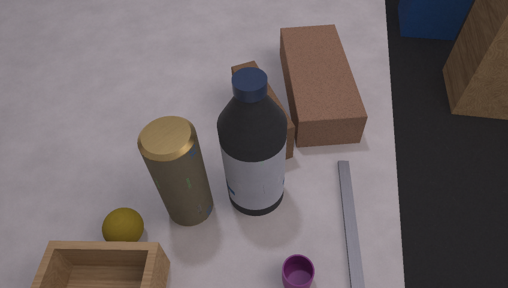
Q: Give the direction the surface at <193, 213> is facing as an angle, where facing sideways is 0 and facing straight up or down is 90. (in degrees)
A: 0
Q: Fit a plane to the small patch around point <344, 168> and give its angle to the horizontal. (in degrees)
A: 0
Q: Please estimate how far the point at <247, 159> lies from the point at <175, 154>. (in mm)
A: 66
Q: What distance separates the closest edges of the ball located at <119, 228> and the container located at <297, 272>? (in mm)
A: 154
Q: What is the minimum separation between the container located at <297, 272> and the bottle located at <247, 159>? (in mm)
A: 64
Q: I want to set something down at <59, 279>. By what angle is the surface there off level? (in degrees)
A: 90
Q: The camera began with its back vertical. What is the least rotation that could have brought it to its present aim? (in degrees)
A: 51
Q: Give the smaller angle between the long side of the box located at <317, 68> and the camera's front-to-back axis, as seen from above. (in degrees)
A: 1
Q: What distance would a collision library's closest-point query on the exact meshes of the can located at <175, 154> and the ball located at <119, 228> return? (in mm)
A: 27
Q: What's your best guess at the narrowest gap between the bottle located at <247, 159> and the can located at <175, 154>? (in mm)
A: 19
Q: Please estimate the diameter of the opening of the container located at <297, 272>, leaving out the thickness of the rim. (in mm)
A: 28
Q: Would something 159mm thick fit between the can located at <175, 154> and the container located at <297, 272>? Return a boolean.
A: false
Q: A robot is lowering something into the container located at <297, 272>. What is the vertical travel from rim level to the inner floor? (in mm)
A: 21
